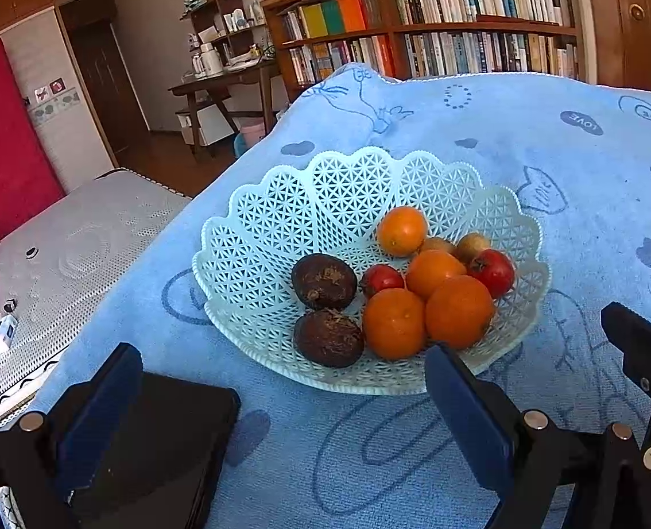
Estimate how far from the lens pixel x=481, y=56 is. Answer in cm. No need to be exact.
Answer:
113
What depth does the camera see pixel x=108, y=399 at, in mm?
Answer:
79
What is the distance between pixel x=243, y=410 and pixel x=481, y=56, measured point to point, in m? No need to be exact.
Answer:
1.47
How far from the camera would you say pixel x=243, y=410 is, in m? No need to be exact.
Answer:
0.18
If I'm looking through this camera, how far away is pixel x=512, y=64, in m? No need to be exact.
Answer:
1.06
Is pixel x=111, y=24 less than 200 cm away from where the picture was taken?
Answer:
no
